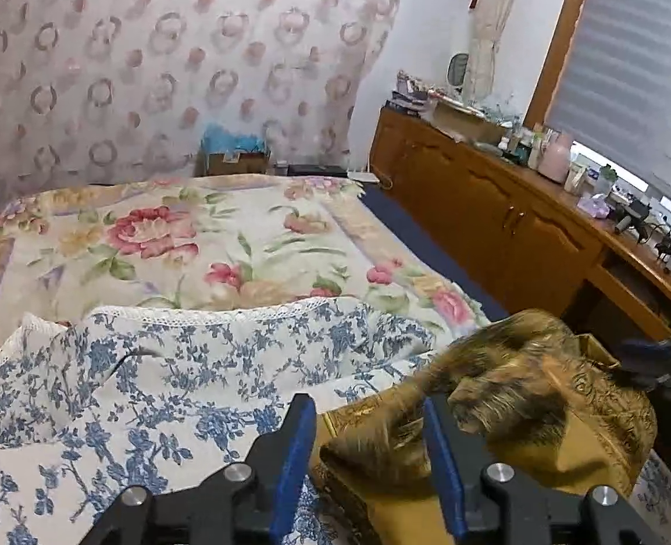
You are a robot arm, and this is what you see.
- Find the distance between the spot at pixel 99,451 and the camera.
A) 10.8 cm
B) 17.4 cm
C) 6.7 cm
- B)
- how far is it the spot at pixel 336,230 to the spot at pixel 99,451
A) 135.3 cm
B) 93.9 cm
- B)
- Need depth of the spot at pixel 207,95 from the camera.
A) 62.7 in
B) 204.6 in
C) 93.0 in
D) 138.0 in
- A)
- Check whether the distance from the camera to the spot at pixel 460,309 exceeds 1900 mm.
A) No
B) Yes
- A)
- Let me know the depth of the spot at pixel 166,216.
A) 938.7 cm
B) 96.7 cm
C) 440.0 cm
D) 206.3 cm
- B)
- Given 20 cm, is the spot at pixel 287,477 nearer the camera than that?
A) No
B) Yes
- B)
